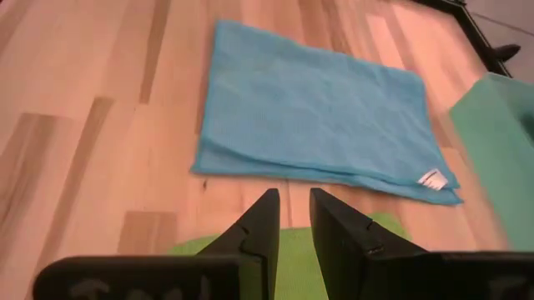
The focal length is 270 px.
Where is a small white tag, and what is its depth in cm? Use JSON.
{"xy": [432, 179], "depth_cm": 31.2}
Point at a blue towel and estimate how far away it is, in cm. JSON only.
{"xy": [315, 117], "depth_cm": 30.5}
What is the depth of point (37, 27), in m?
0.255
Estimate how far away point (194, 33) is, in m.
0.317
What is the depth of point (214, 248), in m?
0.060
